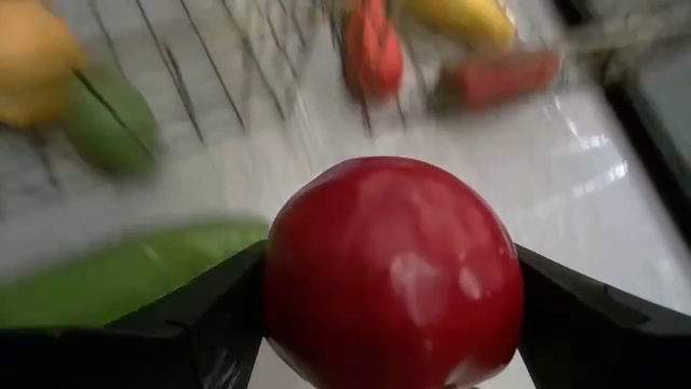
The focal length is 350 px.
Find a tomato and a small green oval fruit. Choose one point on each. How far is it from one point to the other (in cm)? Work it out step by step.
Tomato: at (394, 281), depth ≈ 6.7 cm
Small green oval fruit: at (111, 128), depth ≈ 19.2 cm
Offset in the image plane ≈ 15.0 cm
Depth offset = 19.2 - 6.7 = 12.5 cm
Distance = sqrt(offset in the image plane^2 + depth offset^2) = sqrt(15.0^2 + 12.5^2) = 19.5 cm
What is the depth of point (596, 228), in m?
0.284
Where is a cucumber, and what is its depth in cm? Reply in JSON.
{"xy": [82, 293], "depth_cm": 15.5}
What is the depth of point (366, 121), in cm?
26.6
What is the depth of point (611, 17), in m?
0.343
